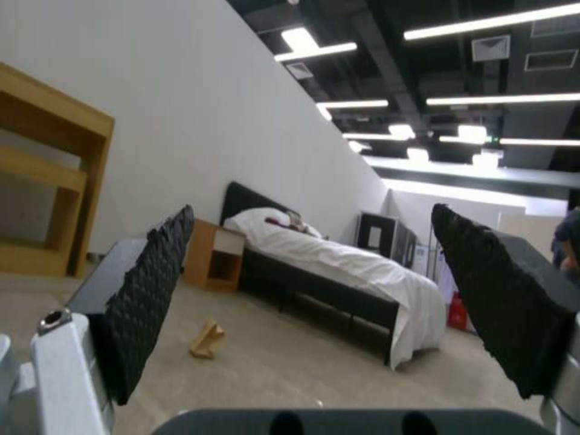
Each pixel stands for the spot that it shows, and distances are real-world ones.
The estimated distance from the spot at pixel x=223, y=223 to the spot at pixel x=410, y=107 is 5.2 m.
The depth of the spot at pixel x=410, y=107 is 6.6 m.
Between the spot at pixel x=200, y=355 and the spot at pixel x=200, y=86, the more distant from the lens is the spot at pixel x=200, y=86.
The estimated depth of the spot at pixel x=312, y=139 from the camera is 4.5 m.
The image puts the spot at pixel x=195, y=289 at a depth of 2.4 m.
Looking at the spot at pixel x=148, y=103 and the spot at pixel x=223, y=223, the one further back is the spot at pixel x=223, y=223.
